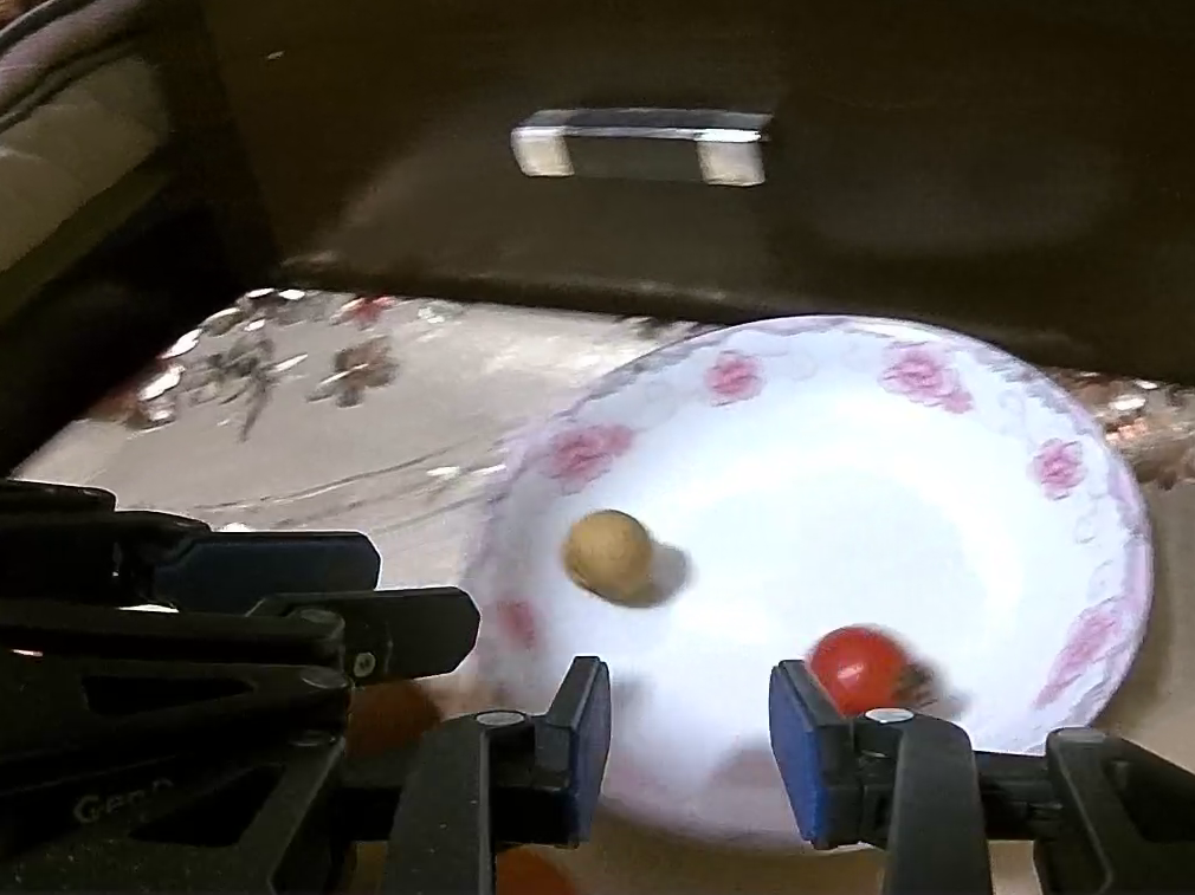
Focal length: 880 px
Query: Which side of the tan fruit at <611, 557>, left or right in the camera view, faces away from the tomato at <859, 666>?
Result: left
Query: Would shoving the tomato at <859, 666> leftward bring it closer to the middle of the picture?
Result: yes
